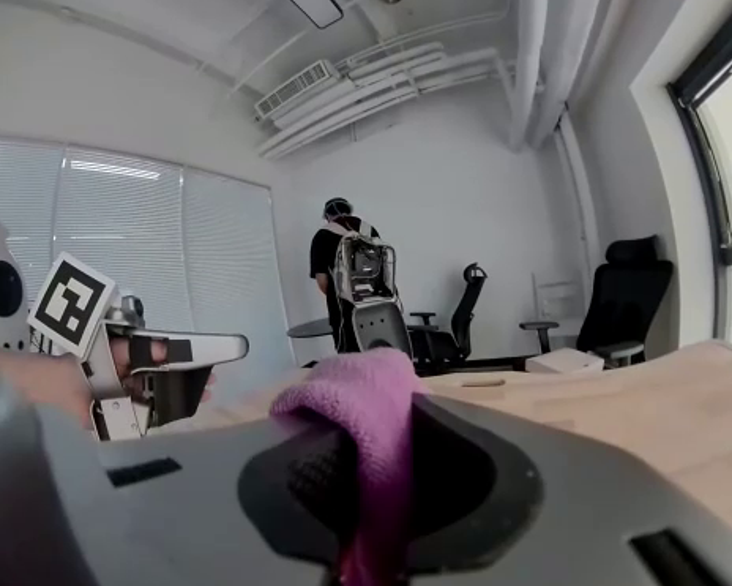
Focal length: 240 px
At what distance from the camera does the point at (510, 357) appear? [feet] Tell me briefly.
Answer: Close to 6.2 ft.
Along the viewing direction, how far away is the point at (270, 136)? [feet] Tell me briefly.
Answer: Roughly 8.5 ft from the viewpoint.
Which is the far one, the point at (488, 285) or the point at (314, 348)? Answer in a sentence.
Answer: The point at (314, 348) is further.
